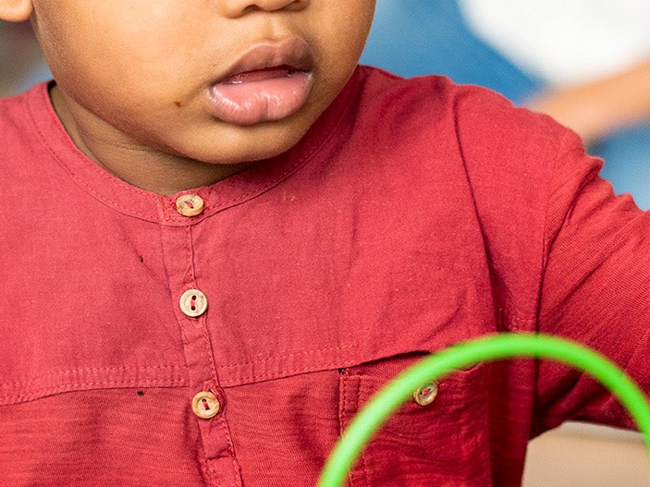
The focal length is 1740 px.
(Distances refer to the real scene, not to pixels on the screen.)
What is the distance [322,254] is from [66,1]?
14 centimetres

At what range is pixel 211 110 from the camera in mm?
659

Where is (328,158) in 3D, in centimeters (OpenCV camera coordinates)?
(0, -4, 73)

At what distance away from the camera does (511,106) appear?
29.8 inches

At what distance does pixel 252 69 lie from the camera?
0.65 metres

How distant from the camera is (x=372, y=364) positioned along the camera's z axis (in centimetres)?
70

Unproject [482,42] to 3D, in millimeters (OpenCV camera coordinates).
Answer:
(144, -185, 1588)

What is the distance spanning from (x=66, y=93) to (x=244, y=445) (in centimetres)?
17

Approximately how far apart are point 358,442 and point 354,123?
0.33 meters

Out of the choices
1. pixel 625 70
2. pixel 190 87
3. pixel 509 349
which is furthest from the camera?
pixel 625 70

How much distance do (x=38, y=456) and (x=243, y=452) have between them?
0.08 m

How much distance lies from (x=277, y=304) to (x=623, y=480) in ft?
2.16

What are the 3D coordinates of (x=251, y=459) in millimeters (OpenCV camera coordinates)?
(-29, 85, 690)

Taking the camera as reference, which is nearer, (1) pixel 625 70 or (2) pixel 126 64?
(2) pixel 126 64

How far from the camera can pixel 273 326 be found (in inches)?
27.5

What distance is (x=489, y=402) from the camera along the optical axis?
74cm

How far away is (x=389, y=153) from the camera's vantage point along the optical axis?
0.74 m

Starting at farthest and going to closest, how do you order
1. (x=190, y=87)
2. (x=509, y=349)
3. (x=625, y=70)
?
1. (x=625, y=70)
2. (x=190, y=87)
3. (x=509, y=349)

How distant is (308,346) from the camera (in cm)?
70

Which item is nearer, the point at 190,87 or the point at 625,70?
the point at 190,87

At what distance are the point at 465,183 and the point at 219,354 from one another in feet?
0.42

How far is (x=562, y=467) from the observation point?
131 centimetres

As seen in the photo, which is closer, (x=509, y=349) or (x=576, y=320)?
(x=509, y=349)
